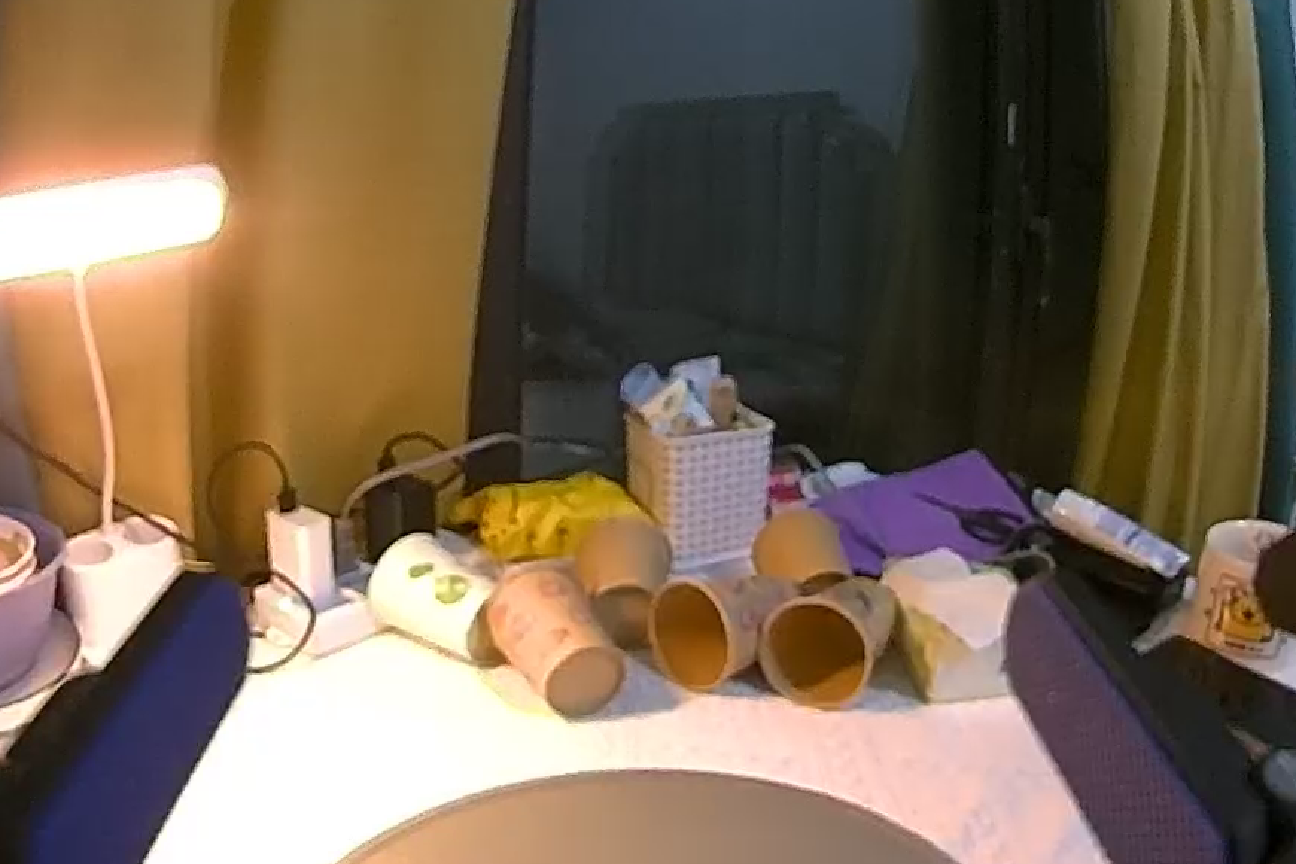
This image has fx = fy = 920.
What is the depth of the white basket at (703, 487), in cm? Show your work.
True size ≈ 11.6 cm
Edges: (630, 490), (767, 482)
Apparent size = √((767 - 630)² + (490 - 482)²) = 137 px
Distance = focal length × true size / apparent size = 920 × 11.6 / 137 = 77.9 cm
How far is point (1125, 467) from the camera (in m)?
1.218
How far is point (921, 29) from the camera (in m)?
1.109
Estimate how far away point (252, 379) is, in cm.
59.4
